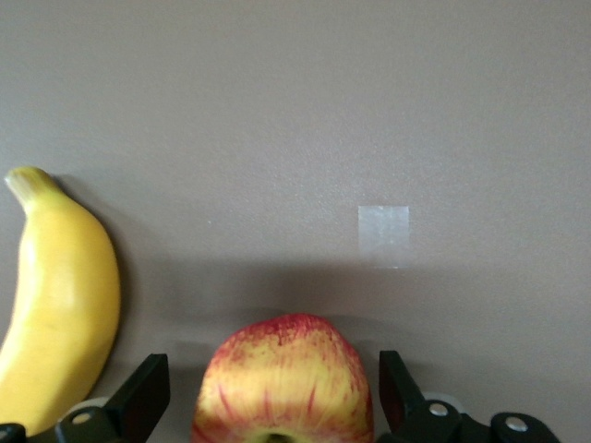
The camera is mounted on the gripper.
Reading the objects left to right like words in a sentence, does the apple at (285, 388) come before or after the banana at (60, 304)?
=> After.
If a zoomed-in crop is centered on the banana at (60, 304) and I want it on the apple at (285, 388) instead, which way do I slide the crop, right or left?
=> Right.
